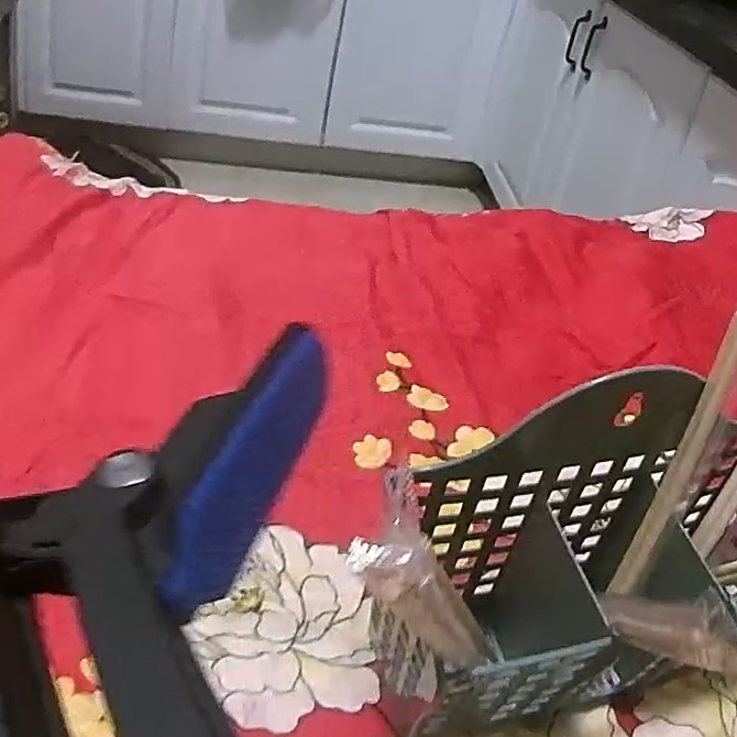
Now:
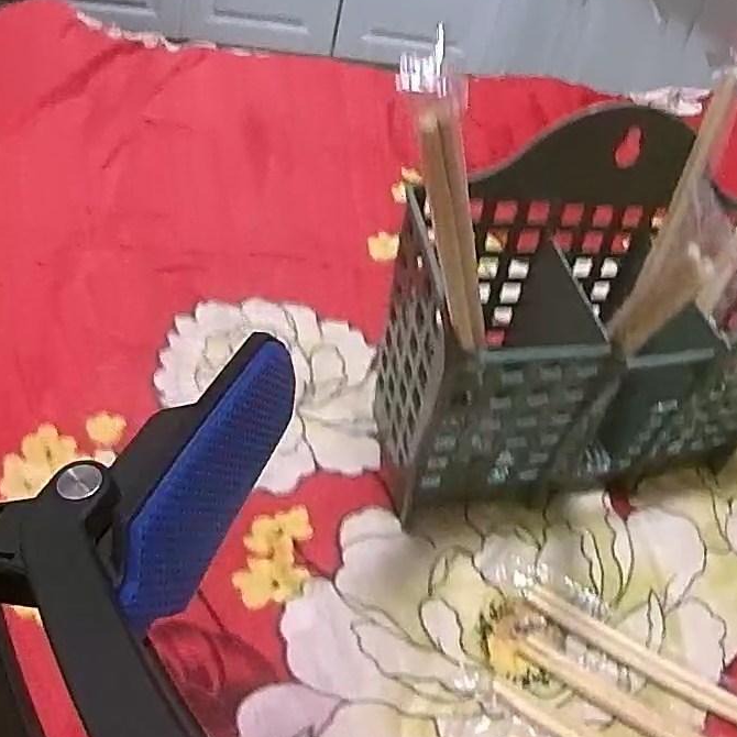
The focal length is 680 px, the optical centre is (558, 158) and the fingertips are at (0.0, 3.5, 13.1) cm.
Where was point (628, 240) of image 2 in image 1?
[630, 482]
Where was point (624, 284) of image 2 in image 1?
[626, 525]
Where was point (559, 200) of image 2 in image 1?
[554, 467]
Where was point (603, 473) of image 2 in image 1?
[608, 693]
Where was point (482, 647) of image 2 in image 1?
out of view
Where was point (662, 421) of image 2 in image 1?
[667, 656]
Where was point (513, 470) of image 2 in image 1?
[516, 710]
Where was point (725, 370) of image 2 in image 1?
[733, 614]
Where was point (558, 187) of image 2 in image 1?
[553, 456]
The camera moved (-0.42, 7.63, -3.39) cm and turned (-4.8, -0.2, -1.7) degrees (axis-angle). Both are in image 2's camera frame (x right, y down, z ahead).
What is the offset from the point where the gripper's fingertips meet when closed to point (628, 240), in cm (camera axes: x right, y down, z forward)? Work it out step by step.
Match in image 1: (630, 482)
Lens distortion: too large to triangulate
Depth by eye ≈ 30.4 cm
Right of the camera = (x - centre x) * depth / focal length = (628 - 558) * 30.4 / 680 = 3.1 cm
Down from the camera = (y - centre y) * depth / focal length = (240 - 158) * 30.4 / 680 = 3.7 cm
Offset = (right, down, depth) - fingertips = (3.1, 3.7, 30.4) - (0.0, 3.5, 13.1) = (3.1, 0.2, 17.3) cm
Between the fingers? no
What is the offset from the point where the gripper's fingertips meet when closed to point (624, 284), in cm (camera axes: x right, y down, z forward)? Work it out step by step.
Match in image 1: (626, 525)
Lens distortion: too large to triangulate
Depth by eye ≈ 30.9 cm
Right of the camera = (x - centre x) * depth / focal length = (624 - 558) * 30.9 / 680 = 3.0 cm
Down from the camera = (y - centre y) * depth / focal length = (284 - 158) * 30.9 / 680 = 5.7 cm
Offset = (right, down, depth) - fingertips = (3.0, 5.7, 30.9) - (0.0, 3.5, 13.1) = (3.0, 2.2, 17.8) cm
Between the fingers? no
